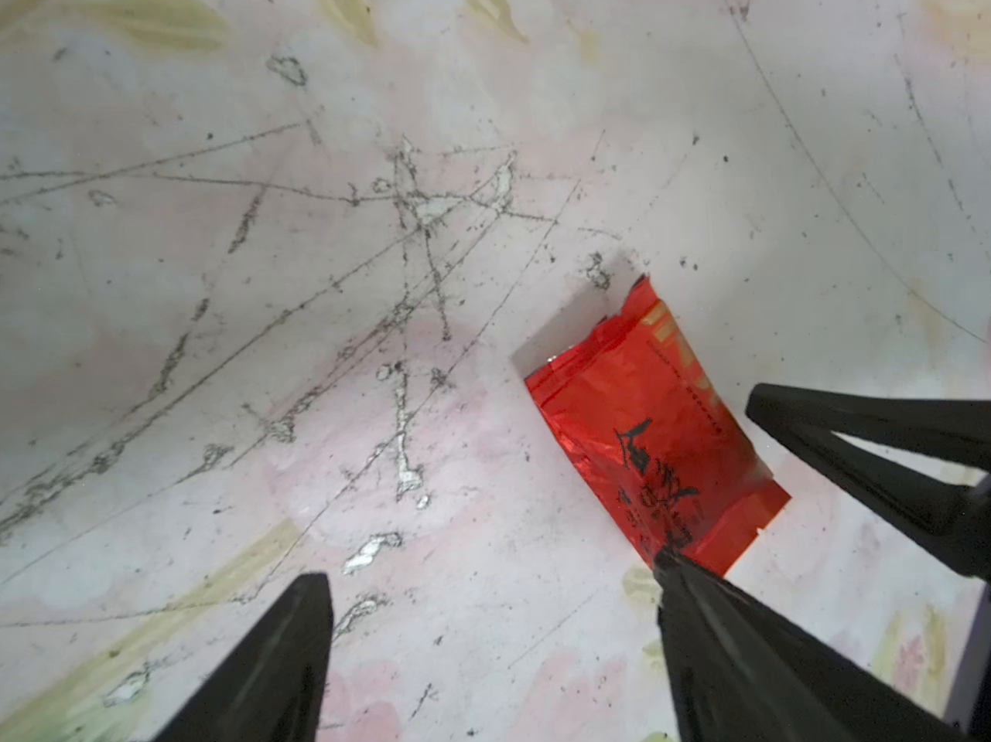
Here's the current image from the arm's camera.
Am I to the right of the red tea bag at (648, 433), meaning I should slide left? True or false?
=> false
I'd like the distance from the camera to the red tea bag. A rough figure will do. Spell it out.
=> sixteen centimetres
